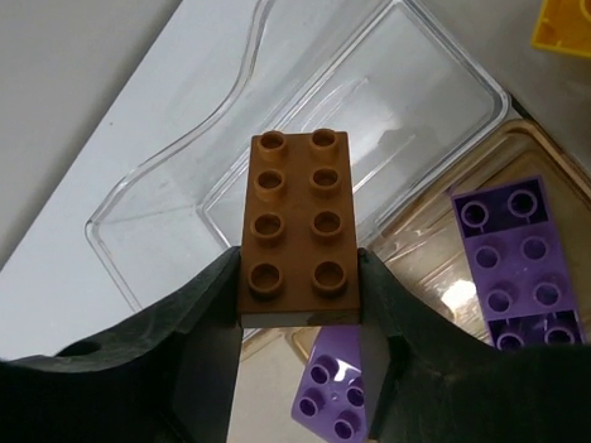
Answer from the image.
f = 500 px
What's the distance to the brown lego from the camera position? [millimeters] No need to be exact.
The depth is 146 millimetres.
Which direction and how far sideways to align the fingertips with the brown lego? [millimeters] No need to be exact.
1 millimetre to the left or so.
